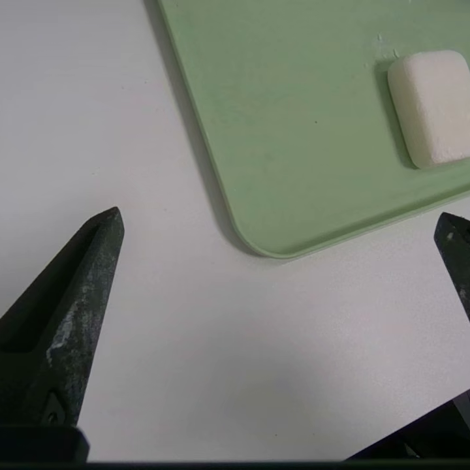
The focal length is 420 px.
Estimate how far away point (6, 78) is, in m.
0.246
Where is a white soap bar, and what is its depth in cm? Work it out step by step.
Pixel: (430, 79)
Edge pixels: (421, 53), (453, 160)
Size in the image = √((453 − 421)² + (160 − 53)²) = 112 px
Actual size ≈ 8.3 cm
Distance from the camera = focal length × actual size / size in the image = 420 × 8.3 / 112 = 31.1 cm
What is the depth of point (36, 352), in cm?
7.4
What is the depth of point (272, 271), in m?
0.282
